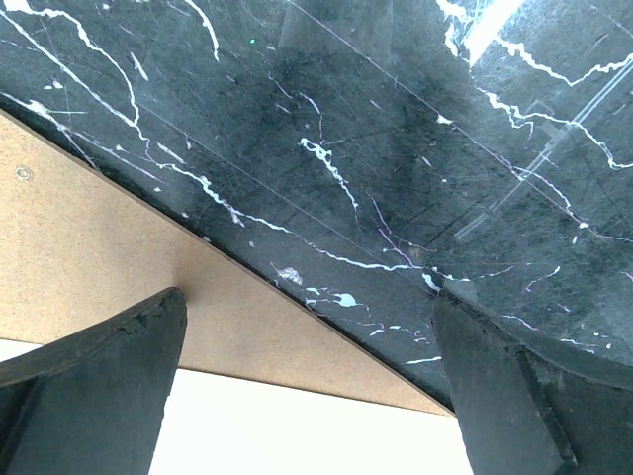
How far away does the spot at (584, 205) sit from the point where this was shot? I need it in inches.

5.2 inches

Looking at this photo, is the spot at (151, 123) or the spot at (134, 248) farther from where the picture was taken?

the spot at (134, 248)

the depth at the spot at (323, 264)? I need it in inches.

5.7 inches

Can you tell me whether the spot at (478, 226) or the spot at (433, 377) is closer to the camera?

the spot at (478, 226)

Give the depth of the spot at (72, 254) relative to the camera. I need it in inches.

5.6 inches

Can you estimate how far the spot at (72, 254) is from the spot at (323, 264)? I need it in inches.

3.3 inches

How far would I have to move to get from the spot at (433, 377) to the spot at (478, 226) in a straight line? I need it in inches.

2.8 inches

Length of the straight line joining the spot at (584, 205) and the spot at (151, 123)? I need it in inches.

5.2 inches

